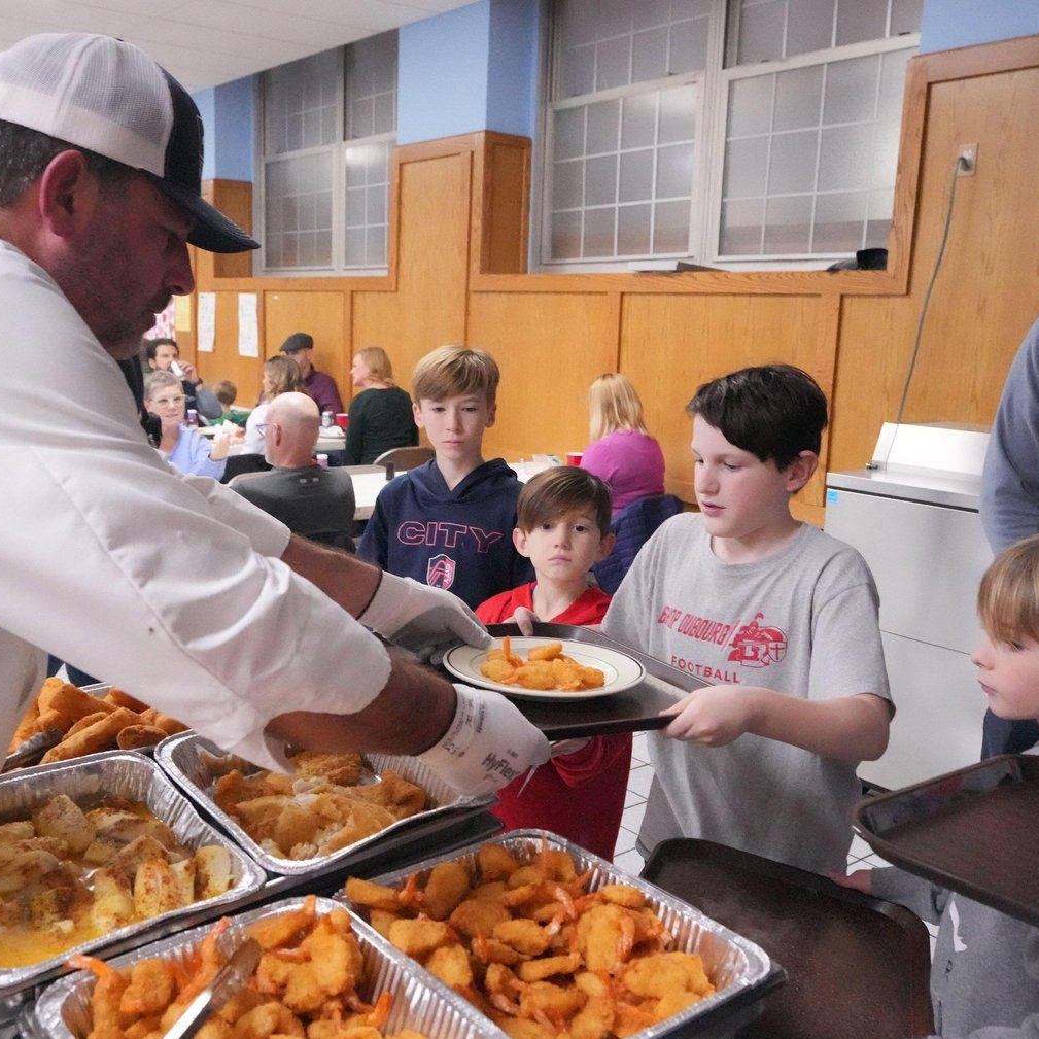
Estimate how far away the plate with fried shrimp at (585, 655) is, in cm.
153.0
